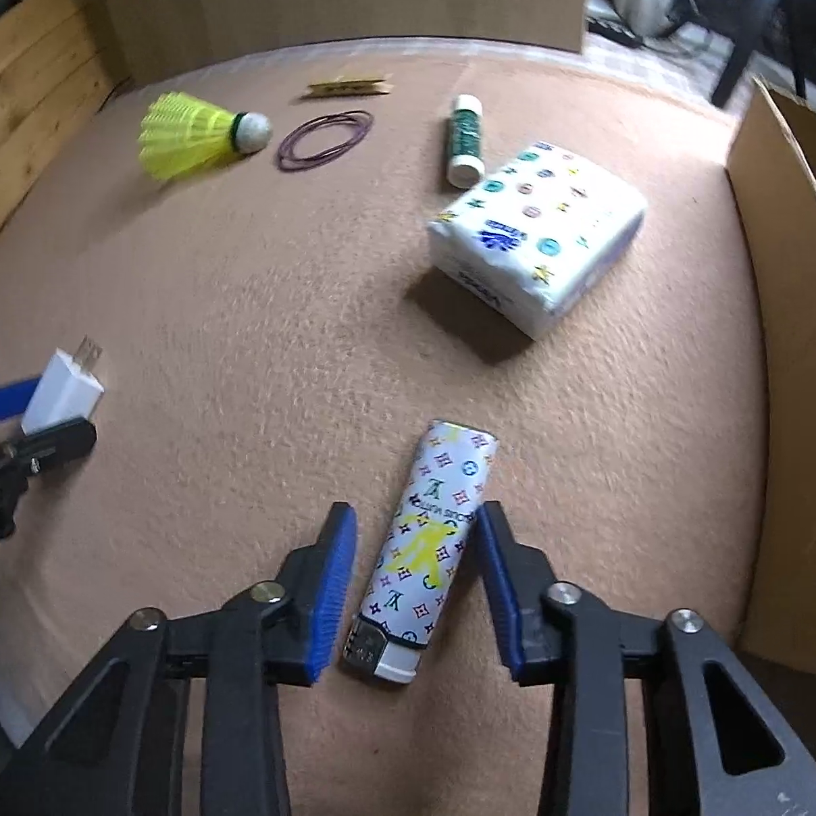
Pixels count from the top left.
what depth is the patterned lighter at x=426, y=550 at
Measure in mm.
I'd estimate 115 millimetres.
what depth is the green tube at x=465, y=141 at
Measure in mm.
I'd estimate 166 millimetres.
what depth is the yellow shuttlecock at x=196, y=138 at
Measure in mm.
I'd estimate 186 millimetres.
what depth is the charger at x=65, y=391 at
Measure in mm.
I'd estimate 145 millimetres.
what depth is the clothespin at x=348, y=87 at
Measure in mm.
I'd estimate 213 millimetres.
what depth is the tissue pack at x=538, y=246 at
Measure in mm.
I'd estimate 123 millimetres.
